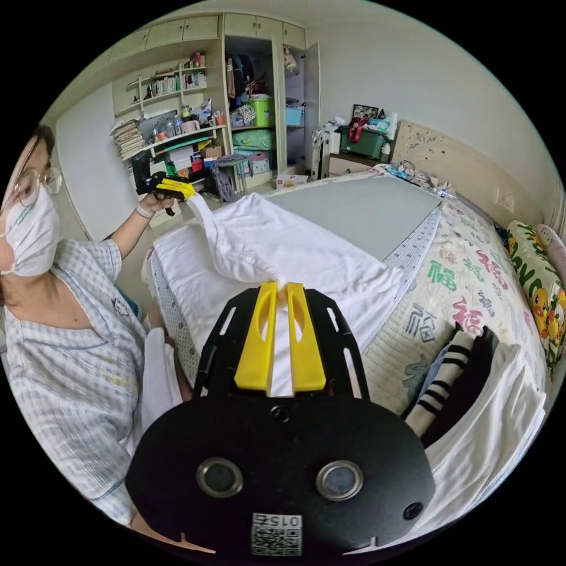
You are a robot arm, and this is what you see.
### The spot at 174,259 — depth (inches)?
Approx. 18.5 in

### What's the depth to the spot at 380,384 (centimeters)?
Approx. 26.5 cm

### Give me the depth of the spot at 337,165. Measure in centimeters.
Approx. 192.1 cm

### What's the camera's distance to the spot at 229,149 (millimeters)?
Approx. 2022 mm

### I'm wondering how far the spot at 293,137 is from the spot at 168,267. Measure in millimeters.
Approx. 3743 mm

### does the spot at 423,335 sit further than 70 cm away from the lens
Nope

